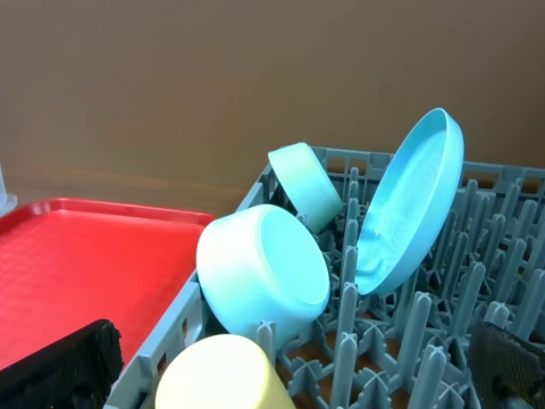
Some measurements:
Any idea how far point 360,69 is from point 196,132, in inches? My estimate is 11.4 inches.
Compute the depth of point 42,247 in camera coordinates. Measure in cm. I'd say 47.6 centimetres.
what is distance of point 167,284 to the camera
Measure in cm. It's roughly 41.3 centimetres from the lens.
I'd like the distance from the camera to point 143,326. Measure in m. 0.355 metres.
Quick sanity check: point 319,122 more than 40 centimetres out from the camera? Yes
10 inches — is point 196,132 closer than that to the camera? No
